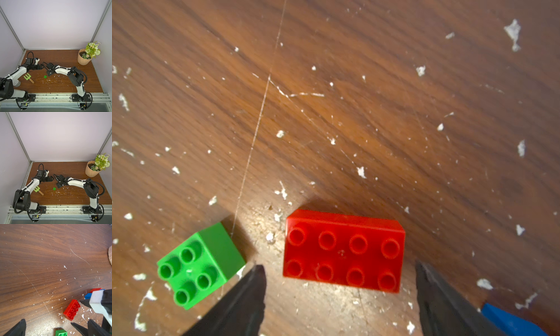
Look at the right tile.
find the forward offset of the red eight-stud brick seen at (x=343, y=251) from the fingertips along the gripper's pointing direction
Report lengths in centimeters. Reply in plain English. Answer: To be level with the red eight-stud brick seen at (x=343, y=251), the gripper must still advance 0.9 cm.
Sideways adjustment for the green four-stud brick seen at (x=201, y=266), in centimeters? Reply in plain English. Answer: With respect to the gripper tips, the lateral displacement of the green four-stud brick seen at (x=201, y=266) is 7.7 cm left.
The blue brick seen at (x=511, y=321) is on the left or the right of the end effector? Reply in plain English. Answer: For alignment with the blue brick seen at (x=511, y=321), the direction of travel is right.
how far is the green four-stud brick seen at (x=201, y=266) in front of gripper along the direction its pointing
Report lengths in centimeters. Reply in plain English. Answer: Moving straight along its axis, the tool tip reaches the level of the green four-stud brick seen at (x=201, y=266) after 0.9 cm.
